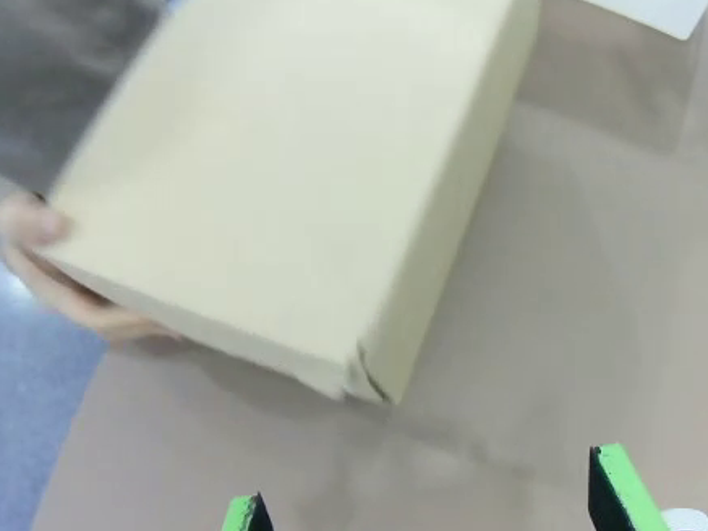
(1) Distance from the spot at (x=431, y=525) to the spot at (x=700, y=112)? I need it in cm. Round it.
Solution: 45 cm
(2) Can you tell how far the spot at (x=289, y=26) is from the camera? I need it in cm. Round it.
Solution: 35 cm
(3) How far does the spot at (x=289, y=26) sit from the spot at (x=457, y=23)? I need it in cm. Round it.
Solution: 10 cm
